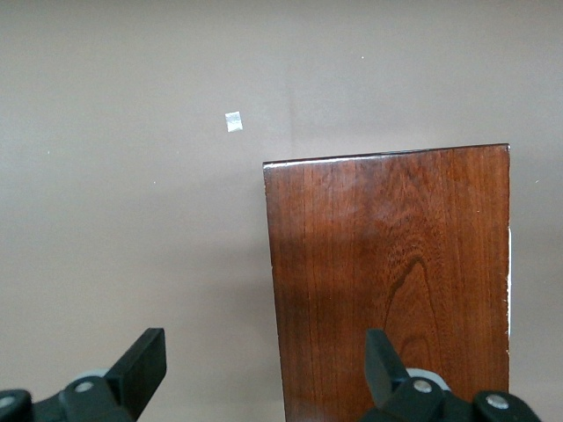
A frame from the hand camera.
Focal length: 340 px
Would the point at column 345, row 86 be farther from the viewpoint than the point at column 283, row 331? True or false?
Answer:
True.
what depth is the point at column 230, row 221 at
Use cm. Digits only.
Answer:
57.8
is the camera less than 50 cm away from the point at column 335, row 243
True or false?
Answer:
True.
